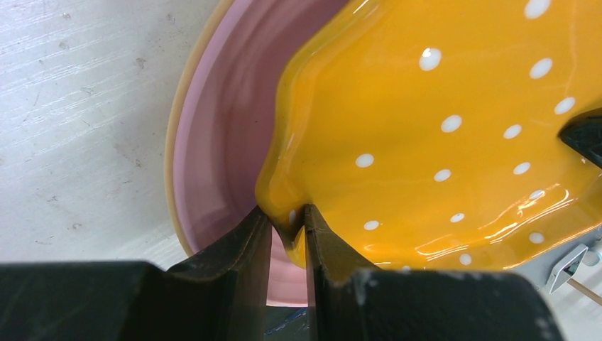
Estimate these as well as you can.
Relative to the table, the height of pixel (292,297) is 3.0 centimetres.
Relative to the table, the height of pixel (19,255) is 0.0 centimetres.
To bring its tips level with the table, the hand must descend 1.5 centimetres.
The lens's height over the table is 11.8 centimetres.
